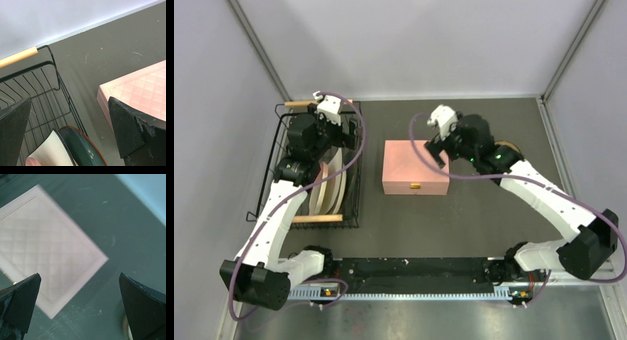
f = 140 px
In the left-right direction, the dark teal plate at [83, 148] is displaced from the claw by 2.8 centimeters right.
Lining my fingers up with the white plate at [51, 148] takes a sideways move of 3.2 centimeters left.
